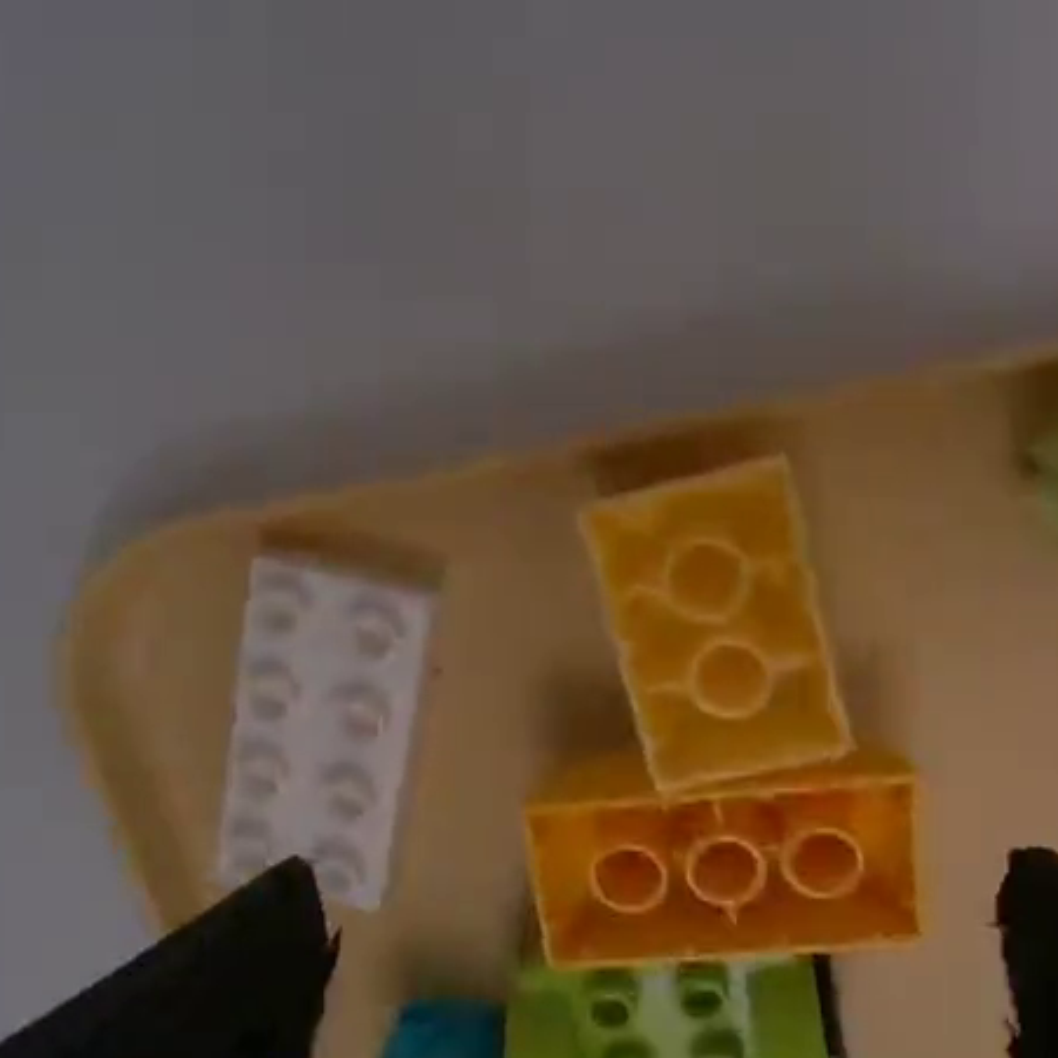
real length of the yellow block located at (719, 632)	4.7 cm.
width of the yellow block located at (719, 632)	3.1 cm.
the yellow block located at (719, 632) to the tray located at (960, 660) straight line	5.2 cm.
